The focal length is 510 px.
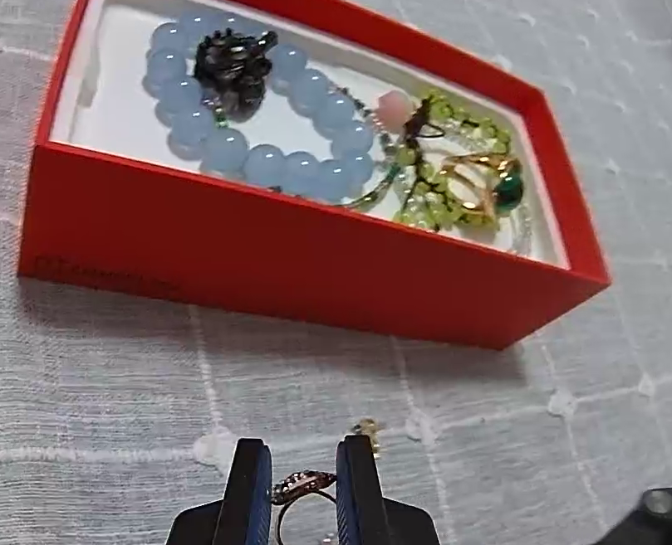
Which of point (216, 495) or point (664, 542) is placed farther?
point (216, 495)

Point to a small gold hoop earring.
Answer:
(303, 519)

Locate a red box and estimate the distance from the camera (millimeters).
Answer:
(278, 262), 159 millimeters

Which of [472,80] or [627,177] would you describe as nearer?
[472,80]

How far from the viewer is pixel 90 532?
0.419ft

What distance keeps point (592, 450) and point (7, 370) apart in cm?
21.7

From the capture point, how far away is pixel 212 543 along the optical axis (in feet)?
0.279

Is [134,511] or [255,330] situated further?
[255,330]

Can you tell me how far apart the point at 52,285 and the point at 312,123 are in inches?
3.60

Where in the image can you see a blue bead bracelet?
[262,163]

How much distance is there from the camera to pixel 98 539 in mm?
128

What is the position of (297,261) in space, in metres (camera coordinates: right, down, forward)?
(-0.010, -0.003, 0.160)

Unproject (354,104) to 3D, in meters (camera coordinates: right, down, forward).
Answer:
(0.006, -0.057, 0.199)

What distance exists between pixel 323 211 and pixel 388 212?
4.5 centimetres

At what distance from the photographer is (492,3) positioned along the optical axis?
1.320ft

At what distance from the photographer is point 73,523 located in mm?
126

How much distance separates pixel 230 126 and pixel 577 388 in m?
0.177

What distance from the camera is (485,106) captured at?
0.752ft

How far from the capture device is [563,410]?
9.08 inches

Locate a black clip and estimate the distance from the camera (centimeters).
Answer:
(232,67), 16.5 centimeters

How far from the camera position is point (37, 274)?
5.92 inches
